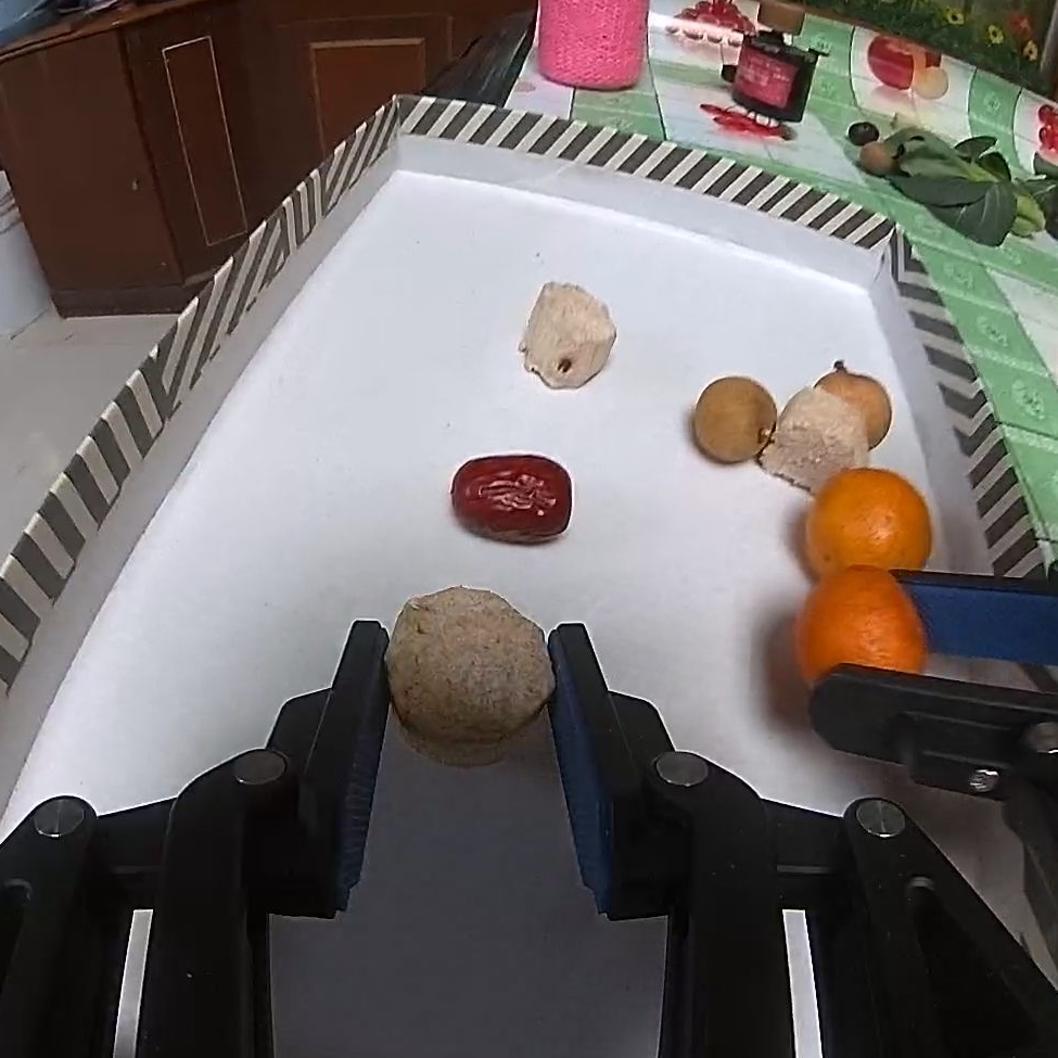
Question: If the robot picked up the pale chunk at (x=569, y=334), which horizontal direction would it need to carry it to reach the small dark cup at (x=775, y=77)?
Answer: Right.

Question: is the red date at (x=512, y=497) farther from the camera than the pink-sleeved jar at (x=596, y=12) or closer? one word please
Answer: Closer.

Question: Moving the white tray at (x=301, y=213) so it sits at the small dark cup at (x=775, y=77): farther from the camera, or closer to the camera?
Answer: Farther.

Question: Measured against the white tray at (x=301, y=213), does the pale chunk at (x=569, y=334) sit left or right in the frame?
Answer: Right.

Question: To put the red date at (x=512, y=497) at the pale chunk at (x=569, y=334), which way in the frame must it move? Answer with up or down.
Answer: Up.

Question: In the photo, is the red date at (x=512, y=497) right or left of the white tray at (x=301, y=213)?
Answer: Right.

Question: Pretend the robot grabs the small dark cup at (x=775, y=77) and brings it to the pink-sleeved jar at (x=596, y=12). Does the gripper carry it left or right in the frame?
Answer: Left.

Question: Is the red date at (x=512, y=497) under 0.6 in wide? Yes or no?
Answer: No.

